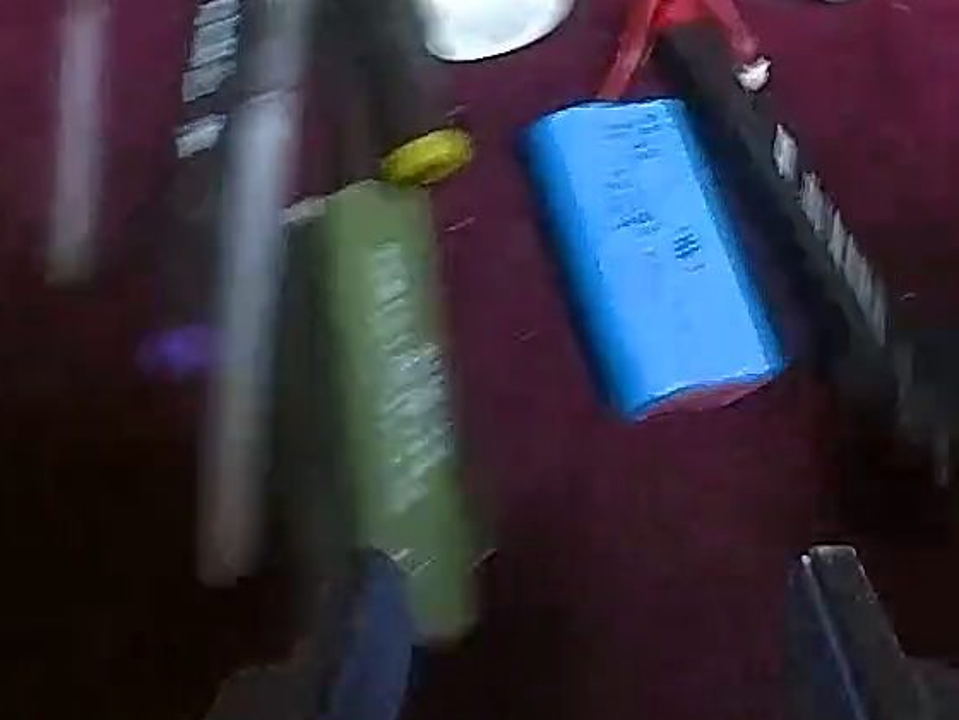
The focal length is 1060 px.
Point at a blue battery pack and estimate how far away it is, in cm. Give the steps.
Pixel: (670, 318)
Edge pixels: (599, 103), (702, 403)
Span in pixels = √((702 - 599)² + (403 - 103)²) = 317 px
Real span ≈ 6.7 cm
Depth = focal length × real span / span in pixels = 1060 × 6.7 / 317 = 22.4 cm
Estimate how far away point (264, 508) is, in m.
0.176
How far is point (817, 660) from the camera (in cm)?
9.9
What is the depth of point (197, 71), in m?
0.197
